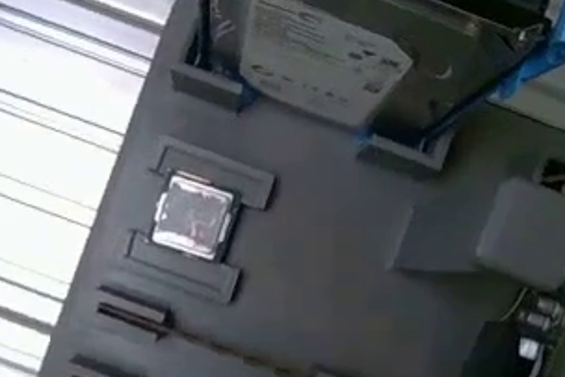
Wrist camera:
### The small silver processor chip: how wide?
Maybe 36 mm.

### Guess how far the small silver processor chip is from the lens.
342 mm from the camera.

